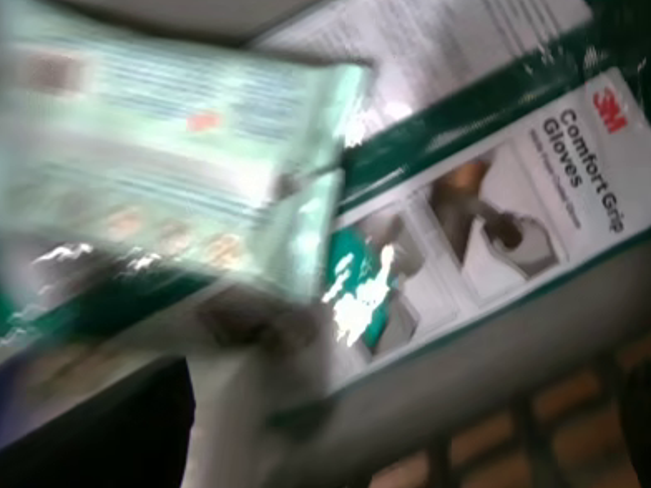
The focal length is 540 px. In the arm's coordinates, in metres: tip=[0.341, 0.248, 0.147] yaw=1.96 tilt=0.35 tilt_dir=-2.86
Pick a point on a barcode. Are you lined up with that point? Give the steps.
Barcode: pixel (53, 70)
Spot straight below the gripper: (390, 254)
Gap right in the picture ≈ -0.117 m
Gap up in the picture ≈ 0.065 m
Picture right, in the arm's axes = (cos(yaw), sin(yaw)) = (cos(1.96), sin(1.96)) = (-0.379, 0.925)
Picture up, in the arm's axes = (-sin(yaw), cos(yaw)) = (-0.925, -0.379)
Move = gap right * picture right + gap up * picture up = -0.117 * (-0.379, 0.925) + 0.065 * (-0.925, -0.379) = (-0.016, -0.133) m
New position = tip + move = (0.341, 0.248) + (-0.016, -0.133) = (0.325, 0.115) m
Length of the move = sqrt((-0.016)^2 + (-0.133)^2) = 0.134 m
Lined up (within 0.02 m)? 0.134 >= 0.02, so no
